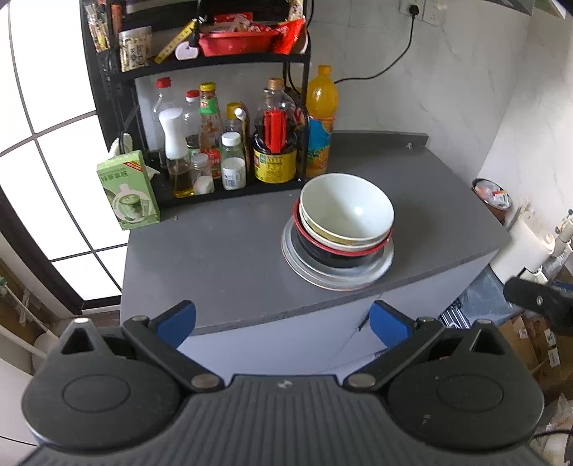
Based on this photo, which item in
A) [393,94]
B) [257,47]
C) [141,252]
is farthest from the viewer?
[393,94]

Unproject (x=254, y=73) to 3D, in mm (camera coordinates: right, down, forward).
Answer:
(-77, -428, 589)

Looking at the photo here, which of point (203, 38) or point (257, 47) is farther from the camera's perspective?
point (257, 47)

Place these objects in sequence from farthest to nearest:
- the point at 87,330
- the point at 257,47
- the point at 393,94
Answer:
1. the point at 393,94
2. the point at 257,47
3. the point at 87,330

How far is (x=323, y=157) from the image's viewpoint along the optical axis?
25.06 inches

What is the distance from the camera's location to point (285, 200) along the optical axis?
61.3 cm

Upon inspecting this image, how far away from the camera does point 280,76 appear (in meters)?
0.61

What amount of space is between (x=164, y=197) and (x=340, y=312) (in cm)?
47.3

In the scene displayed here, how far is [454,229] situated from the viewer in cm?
58.0

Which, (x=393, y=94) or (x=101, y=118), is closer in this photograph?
(x=101, y=118)

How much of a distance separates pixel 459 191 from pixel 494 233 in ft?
0.62

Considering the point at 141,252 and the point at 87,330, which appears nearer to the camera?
the point at 87,330

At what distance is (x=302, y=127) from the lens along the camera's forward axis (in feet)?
1.82

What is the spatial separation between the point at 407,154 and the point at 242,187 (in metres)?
0.60

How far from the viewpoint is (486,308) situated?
2.691 feet

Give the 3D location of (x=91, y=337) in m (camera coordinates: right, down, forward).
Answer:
(-0.063, 0.033, 0.066)

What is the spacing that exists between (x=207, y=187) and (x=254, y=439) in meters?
0.58

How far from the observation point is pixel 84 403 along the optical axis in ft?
0.13

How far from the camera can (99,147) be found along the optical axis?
0.61 m

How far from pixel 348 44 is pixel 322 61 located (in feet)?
0.31

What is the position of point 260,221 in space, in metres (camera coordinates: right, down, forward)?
(-0.051, -0.036, 0.563)

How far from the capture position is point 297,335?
535 millimetres

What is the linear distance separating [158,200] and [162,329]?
21.65 inches
